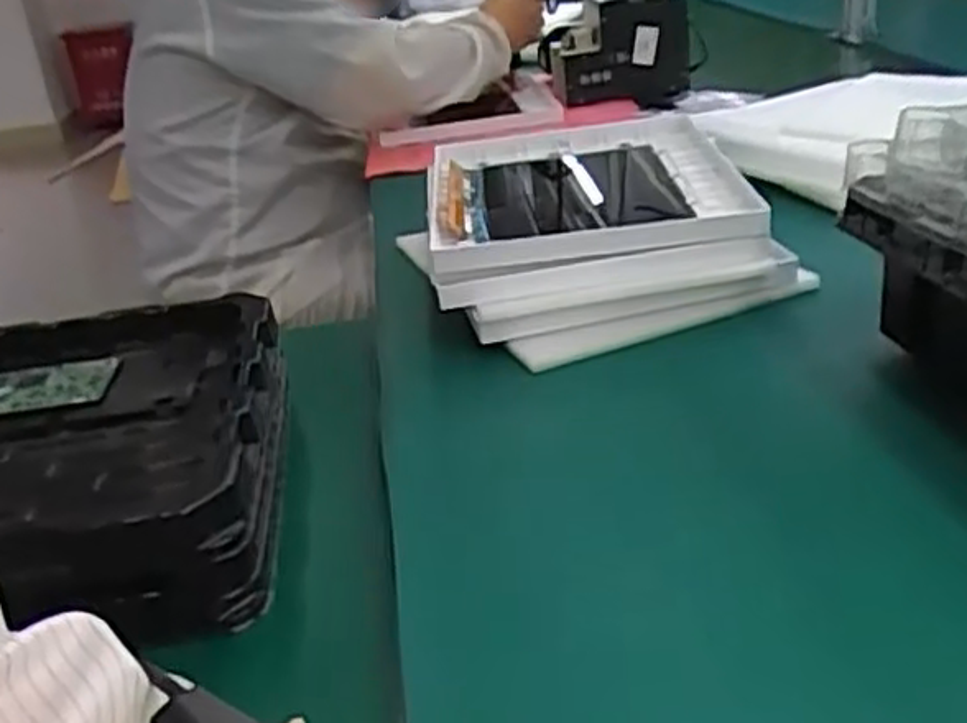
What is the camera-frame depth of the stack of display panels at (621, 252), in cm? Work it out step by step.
Edges: (397, 239), (818, 286)
Real size across the view ≈ 38.2 cm
Size in pixels = √((818 - 397)² + (286 - 239)²) = 424 px
Focal length ≈ 1030 px
Distance = focal length · real size / size in pixels = 1030 · 38.2 / 424 = 92.8 cm
